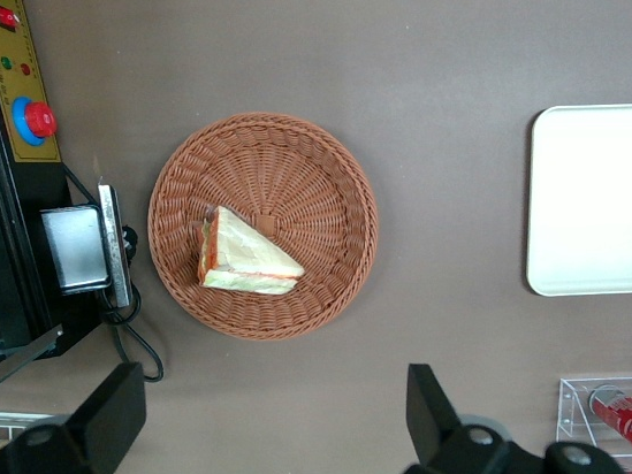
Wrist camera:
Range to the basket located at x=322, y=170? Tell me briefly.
About 59 cm.
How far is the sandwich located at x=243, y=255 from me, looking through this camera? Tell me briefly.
Approximately 53 cm.
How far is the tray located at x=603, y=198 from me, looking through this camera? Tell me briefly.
Close to 62 cm.
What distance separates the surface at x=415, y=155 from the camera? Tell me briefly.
It's about 61 cm away.
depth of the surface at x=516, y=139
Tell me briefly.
Approximately 61 cm.
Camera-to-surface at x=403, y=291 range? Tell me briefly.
Estimated at 64 cm.
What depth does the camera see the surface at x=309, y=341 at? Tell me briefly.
Close to 65 cm.
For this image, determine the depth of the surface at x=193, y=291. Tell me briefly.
Depth: 59 cm.
